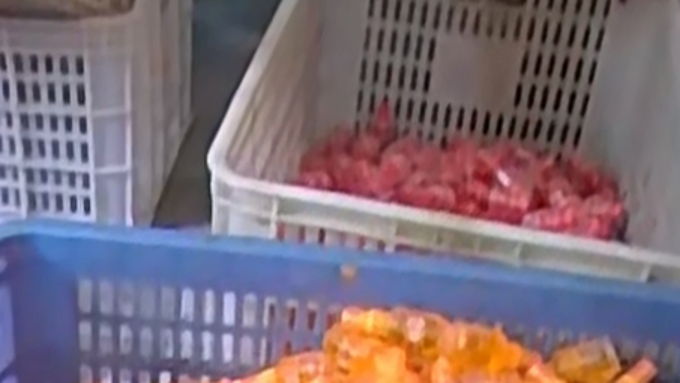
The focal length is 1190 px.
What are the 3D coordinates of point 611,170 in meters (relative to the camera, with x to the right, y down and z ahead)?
(0.322, -0.025, 1.438)

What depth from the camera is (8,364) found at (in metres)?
0.907

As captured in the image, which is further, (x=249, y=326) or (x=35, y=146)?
(x=35, y=146)

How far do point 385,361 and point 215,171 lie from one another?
21.9 centimetres

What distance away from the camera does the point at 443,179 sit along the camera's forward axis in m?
1.328

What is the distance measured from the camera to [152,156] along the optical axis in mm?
1405

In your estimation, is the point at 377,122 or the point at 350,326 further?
the point at 377,122

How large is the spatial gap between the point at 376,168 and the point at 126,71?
30.6 cm

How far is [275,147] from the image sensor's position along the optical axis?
117.6cm

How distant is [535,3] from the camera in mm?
1400

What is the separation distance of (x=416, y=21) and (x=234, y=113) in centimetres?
49.6

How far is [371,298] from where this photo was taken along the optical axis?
2.895ft

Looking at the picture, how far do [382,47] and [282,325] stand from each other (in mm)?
661

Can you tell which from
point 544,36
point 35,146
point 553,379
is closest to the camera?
point 553,379

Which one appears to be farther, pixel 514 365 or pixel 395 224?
pixel 395 224

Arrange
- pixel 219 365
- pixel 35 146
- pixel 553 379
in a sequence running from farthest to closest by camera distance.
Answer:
1. pixel 35 146
2. pixel 219 365
3. pixel 553 379

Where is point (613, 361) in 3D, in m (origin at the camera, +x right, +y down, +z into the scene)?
(0.194, 0.121, 0.867)

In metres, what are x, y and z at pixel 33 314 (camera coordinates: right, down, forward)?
(-0.236, 0.095, 0.906)

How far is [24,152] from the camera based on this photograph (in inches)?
50.88

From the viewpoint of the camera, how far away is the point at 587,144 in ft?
4.805

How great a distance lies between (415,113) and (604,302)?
671mm

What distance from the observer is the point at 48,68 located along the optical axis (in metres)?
1.223

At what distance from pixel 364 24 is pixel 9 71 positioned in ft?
1.499
